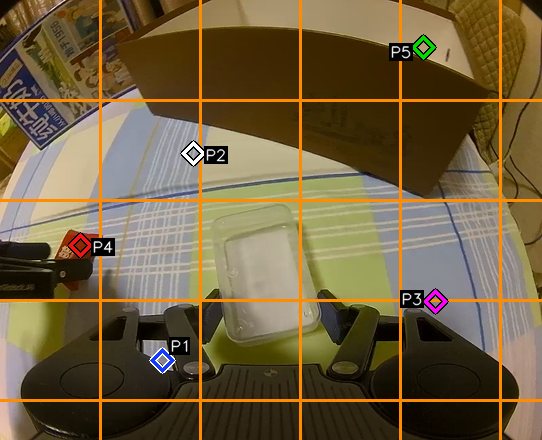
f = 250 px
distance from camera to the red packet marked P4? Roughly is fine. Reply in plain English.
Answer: Approximately 8 in.
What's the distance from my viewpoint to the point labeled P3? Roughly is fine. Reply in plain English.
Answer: About 6 in.
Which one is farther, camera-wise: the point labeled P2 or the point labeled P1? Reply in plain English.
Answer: I think the point labeled P2.
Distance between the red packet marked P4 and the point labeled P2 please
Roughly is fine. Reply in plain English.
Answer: They're about 6 in apart.
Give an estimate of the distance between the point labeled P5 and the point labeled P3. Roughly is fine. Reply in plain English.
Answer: Looks like 13 in.
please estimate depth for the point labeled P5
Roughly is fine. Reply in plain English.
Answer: It's 9 in away.
